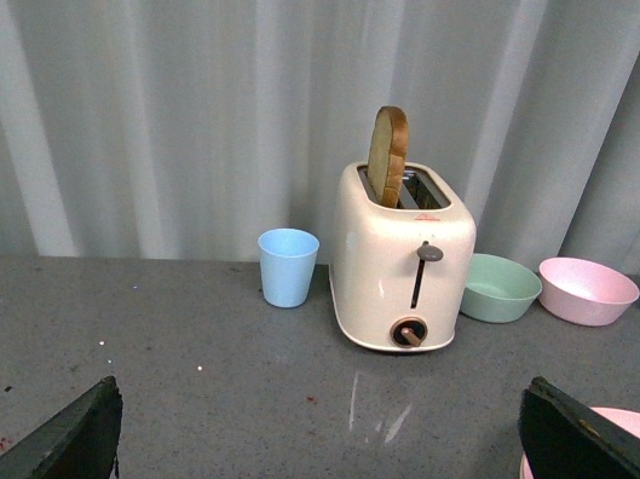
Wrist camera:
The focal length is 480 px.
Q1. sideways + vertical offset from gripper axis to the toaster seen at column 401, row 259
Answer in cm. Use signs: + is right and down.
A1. [11.7, 14.2]

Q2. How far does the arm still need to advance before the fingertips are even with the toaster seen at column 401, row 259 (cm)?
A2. 35.7

